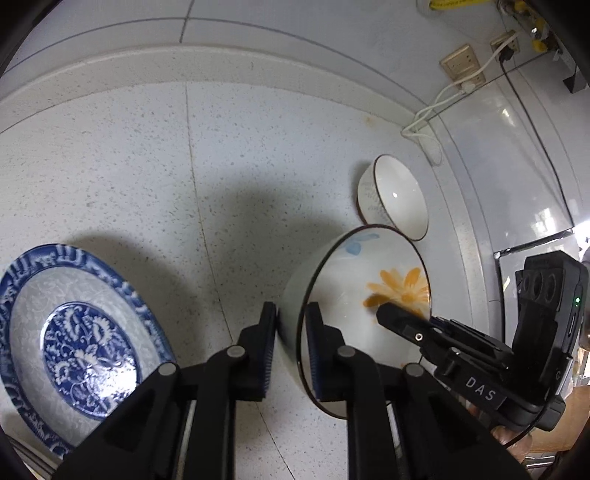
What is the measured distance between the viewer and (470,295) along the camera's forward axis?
432 millimetres

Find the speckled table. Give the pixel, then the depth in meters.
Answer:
(148, 155), 0.163 meters

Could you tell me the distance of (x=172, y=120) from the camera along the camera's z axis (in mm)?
181

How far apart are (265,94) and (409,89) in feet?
0.99

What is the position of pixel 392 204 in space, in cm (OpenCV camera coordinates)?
(14.4, -6.4, 30.1)

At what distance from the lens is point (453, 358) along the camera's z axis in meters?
0.11

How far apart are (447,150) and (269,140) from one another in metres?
0.46

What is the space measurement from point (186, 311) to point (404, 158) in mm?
449

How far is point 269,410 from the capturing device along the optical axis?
0.539 ft

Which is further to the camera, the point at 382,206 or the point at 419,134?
the point at 419,134

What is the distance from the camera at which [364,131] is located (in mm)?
338

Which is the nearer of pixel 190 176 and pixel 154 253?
pixel 154 253

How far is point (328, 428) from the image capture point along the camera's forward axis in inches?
7.25

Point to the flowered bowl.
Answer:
(369,292)

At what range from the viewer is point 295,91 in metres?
0.28

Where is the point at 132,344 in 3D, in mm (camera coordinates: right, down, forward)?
(-120, 72, 128)

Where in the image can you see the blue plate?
(70, 343)

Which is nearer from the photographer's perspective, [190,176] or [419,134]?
[190,176]

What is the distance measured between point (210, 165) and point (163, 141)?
5.6 cm

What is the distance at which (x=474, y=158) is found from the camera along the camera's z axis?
1.206ft
